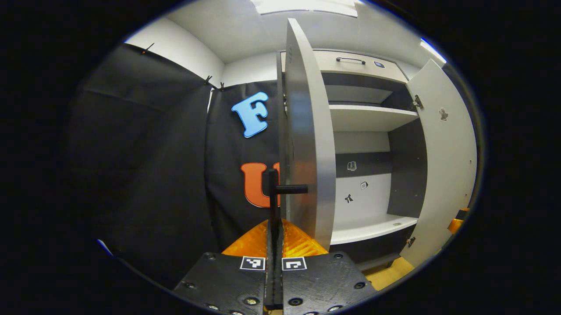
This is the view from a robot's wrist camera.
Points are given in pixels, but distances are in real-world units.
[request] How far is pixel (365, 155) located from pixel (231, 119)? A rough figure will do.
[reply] Around 56 centimeters.
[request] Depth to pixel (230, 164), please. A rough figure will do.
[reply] Depth: 56 centimeters.
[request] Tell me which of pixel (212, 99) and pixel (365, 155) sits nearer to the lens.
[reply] Pixel (365, 155), I think.
